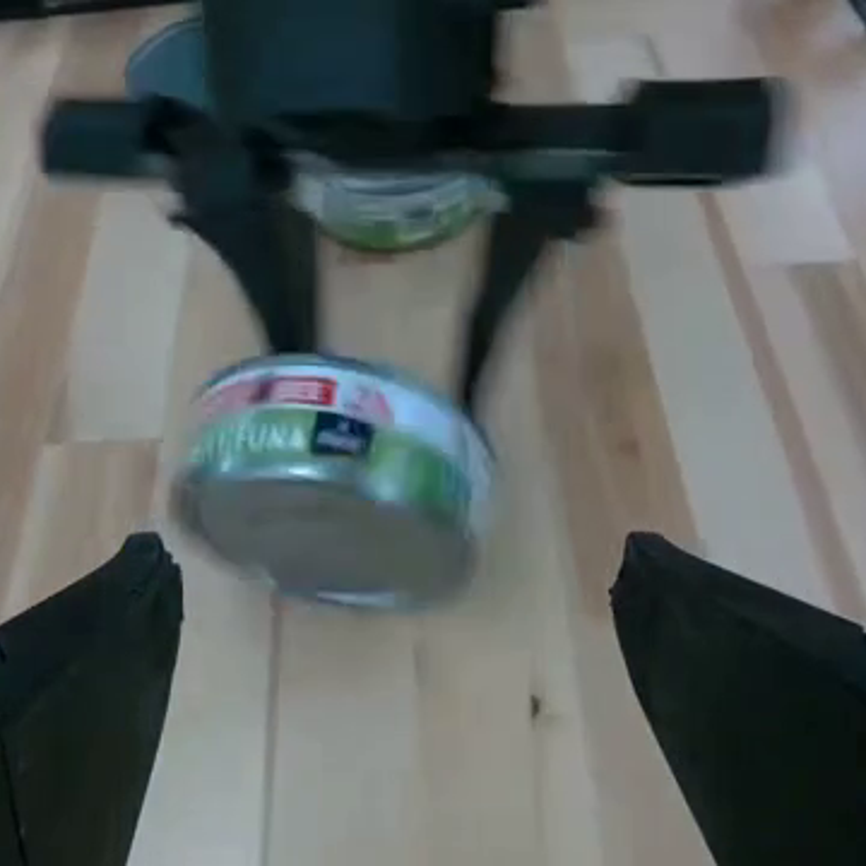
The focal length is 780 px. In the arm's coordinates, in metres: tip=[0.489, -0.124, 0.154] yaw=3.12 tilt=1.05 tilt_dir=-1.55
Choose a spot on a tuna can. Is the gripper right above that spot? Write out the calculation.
Tuna can: at (335, 477)
Going straight down, the gripper lands at: (402, 822)
Gap right in the picture ≈ -0.011 m
Gap up in the picture ≈ 0.055 m
Picture right, in the arm's axes = (cos(yaw), sin(yaw)) = (cos(3.12), sin(3.12)) = (-1.000, 0.022)
Picture up, in the arm's axes = (-sin(yaw), cos(yaw)) = (-0.022, -1.000)
Move = gap right × picture right + gap up × picture up = -0.011 × (-1.000, 0.022) + 0.055 × (-0.022, -1.000) = (0.010, -0.055) m
New position = tip + move = (0.489, -0.124) + (0.010, -0.055) = (0.499, -0.179) m
Length of the move = √(0.010² + (-0.055)²) = 0.056 m
Lined up (within 0.02 m)? 0.056 ≥ 0.02, so no
